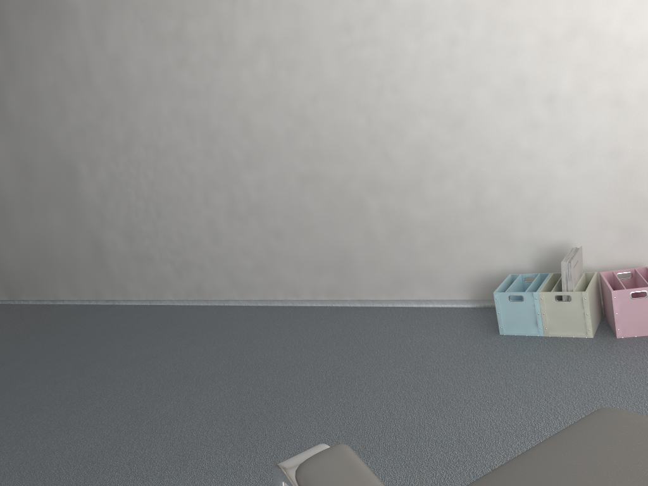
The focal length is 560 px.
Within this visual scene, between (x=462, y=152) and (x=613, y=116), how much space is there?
646 millimetres

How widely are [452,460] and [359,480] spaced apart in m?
1.41

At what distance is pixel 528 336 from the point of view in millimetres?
2342

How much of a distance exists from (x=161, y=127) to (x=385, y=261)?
1.80 metres

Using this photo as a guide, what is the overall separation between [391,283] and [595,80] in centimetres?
140

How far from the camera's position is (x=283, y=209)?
3.35m

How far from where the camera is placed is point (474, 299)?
282cm

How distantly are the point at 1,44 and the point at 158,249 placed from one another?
7.11 ft

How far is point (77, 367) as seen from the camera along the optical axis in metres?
3.21

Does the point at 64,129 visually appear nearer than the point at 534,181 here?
No

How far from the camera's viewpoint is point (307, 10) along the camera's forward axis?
2890 millimetres

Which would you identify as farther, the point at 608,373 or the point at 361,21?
the point at 361,21

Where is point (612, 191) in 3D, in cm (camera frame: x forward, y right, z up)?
(234, 120, 21)

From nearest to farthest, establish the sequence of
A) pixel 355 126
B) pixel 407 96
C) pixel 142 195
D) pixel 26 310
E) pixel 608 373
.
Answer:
pixel 608 373 → pixel 407 96 → pixel 355 126 → pixel 142 195 → pixel 26 310

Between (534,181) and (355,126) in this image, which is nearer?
(534,181)

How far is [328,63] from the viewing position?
2.91 meters

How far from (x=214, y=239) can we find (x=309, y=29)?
1527 millimetres

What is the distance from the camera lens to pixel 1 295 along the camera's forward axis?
576cm

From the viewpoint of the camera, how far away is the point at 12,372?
3388mm

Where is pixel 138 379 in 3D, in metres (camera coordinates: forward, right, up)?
(2.83, -0.94, -0.69)

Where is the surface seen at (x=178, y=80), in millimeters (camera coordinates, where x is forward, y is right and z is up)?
(3530, -918, 1025)

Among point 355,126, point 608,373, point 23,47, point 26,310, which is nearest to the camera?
point 608,373

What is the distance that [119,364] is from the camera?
311 cm
